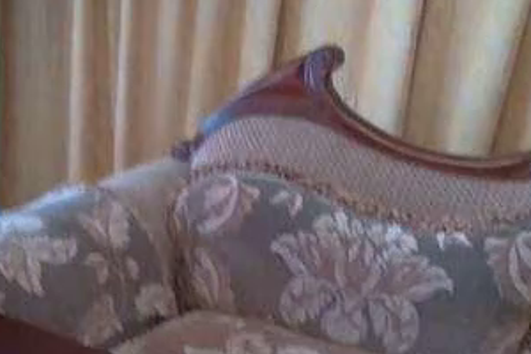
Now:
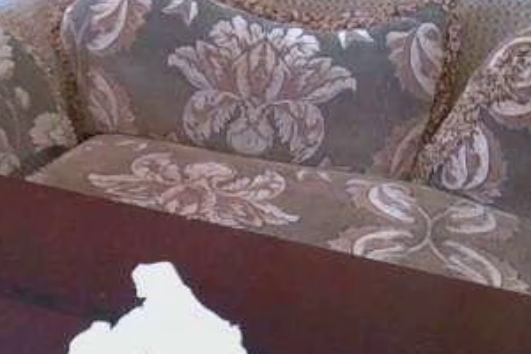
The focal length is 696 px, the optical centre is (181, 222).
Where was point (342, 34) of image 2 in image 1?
[441, 236]
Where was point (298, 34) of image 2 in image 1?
[397, 233]
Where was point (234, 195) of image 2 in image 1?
out of view
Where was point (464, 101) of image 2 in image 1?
out of view
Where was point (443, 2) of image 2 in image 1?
out of view
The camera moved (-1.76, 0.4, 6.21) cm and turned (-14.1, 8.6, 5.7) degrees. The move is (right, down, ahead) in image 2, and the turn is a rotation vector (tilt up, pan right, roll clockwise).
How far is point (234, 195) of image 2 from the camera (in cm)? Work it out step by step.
Match in image 1: out of view, so can't triangulate
Depth by eye ≈ 109.9 cm
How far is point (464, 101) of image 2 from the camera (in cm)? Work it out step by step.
Match in image 1: out of view, so can't triangulate
Depth by eye ≈ 112.4 cm
